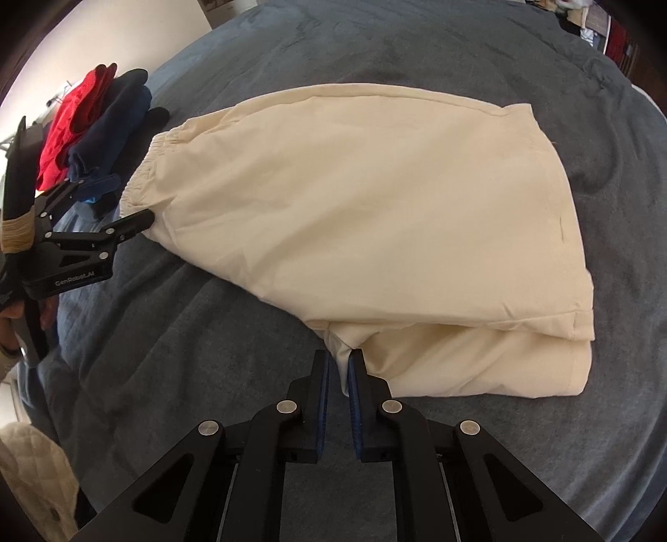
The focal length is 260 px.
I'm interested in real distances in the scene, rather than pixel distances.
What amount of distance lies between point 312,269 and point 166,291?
0.413ft

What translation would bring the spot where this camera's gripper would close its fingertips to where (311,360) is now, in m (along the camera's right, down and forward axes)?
(-0.014, 0.003, 0.008)

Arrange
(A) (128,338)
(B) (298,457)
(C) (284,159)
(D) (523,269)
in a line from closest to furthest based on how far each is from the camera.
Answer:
(B) (298,457) < (D) (523,269) < (C) (284,159) < (A) (128,338)

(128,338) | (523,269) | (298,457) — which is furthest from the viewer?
(128,338)

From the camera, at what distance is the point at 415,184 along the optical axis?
0.382ft

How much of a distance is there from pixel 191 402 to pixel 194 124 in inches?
9.86

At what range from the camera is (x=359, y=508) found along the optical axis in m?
0.103

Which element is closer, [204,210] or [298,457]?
[298,457]

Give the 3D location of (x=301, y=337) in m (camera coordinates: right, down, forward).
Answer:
(-0.019, 0.028, 0.141)

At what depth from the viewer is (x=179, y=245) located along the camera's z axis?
0.491 ft

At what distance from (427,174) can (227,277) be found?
12.6cm

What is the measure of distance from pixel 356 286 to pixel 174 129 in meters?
0.266

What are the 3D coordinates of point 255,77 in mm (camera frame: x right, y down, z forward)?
(-109, -285, 252)

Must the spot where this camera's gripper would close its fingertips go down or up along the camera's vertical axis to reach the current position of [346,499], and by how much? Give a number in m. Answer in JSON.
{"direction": "down", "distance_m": 0.080}

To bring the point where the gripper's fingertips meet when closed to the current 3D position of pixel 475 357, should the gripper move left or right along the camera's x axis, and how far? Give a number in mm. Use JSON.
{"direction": "right", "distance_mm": 61}

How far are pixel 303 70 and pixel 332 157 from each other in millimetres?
226

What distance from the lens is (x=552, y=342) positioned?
0.088 metres

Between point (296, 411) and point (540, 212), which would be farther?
point (540, 212)

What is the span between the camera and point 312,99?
159 millimetres

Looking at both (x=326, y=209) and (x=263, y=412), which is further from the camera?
(x=326, y=209)

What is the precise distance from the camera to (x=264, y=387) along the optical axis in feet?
0.442

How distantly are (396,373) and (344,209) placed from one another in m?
0.080

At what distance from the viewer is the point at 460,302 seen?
9.4 cm

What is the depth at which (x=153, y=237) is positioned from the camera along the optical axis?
0.546 feet

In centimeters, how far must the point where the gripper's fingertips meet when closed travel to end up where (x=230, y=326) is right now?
7.0

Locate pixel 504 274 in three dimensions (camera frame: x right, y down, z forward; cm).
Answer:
(7.4, -0.6, 9.5)

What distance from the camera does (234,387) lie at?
0.136m
